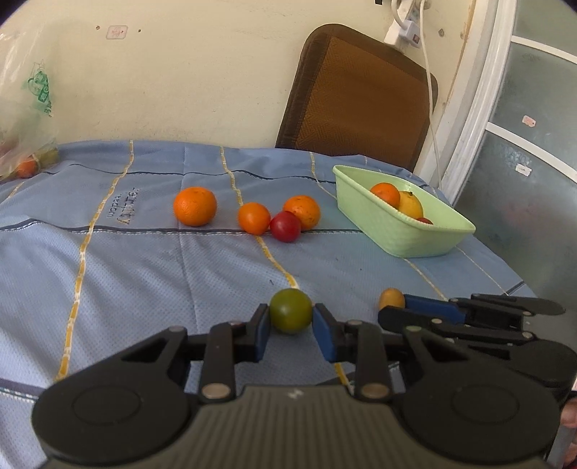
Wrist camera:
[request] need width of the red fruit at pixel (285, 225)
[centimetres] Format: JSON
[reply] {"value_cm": 2.8}
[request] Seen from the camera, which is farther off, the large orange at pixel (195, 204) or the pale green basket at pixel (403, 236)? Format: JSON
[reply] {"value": "pale green basket"}
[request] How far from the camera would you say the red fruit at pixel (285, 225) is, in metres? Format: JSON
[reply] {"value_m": 0.240}
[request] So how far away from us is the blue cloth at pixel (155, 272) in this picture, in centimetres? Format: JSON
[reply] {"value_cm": 17.0}
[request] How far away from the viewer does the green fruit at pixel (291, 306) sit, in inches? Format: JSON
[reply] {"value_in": 5.8}
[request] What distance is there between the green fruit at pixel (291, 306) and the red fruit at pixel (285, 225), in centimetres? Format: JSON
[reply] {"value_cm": 10.8}
